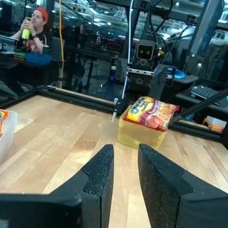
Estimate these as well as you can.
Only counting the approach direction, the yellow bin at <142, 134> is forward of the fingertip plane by 0.390 m.
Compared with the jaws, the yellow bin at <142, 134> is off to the right.
